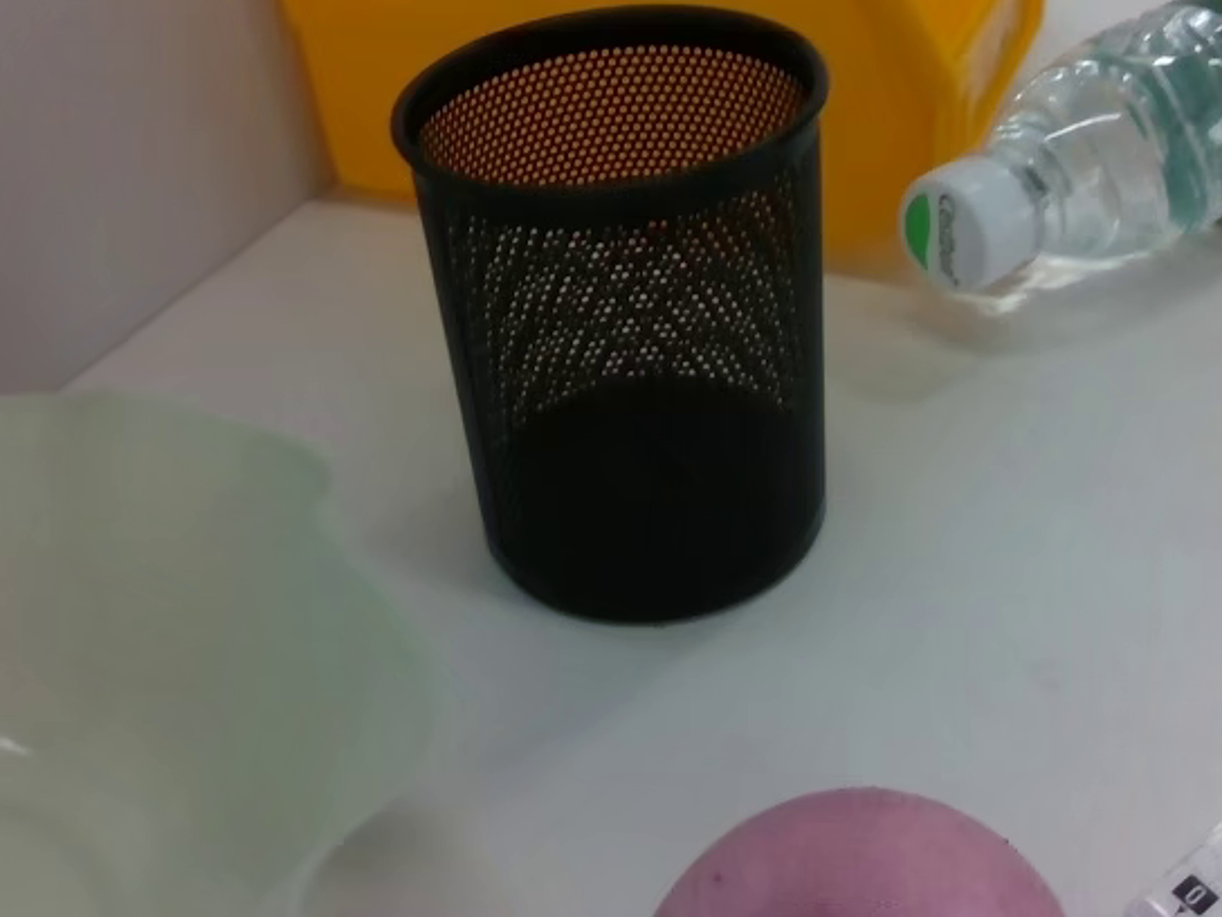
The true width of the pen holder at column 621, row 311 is 7.6cm.
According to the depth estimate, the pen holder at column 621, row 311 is 24.9cm from the camera.
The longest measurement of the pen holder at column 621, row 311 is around 13.0cm.
